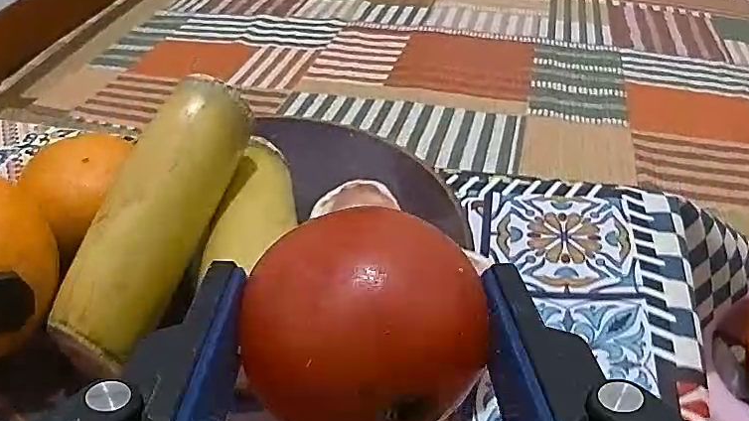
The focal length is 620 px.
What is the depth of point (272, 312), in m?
0.10
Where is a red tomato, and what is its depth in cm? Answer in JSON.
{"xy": [362, 322], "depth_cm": 9.7}
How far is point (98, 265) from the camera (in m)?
0.18
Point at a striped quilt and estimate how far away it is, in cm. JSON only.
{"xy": [686, 84], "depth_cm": 73.4}
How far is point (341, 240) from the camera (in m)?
0.11
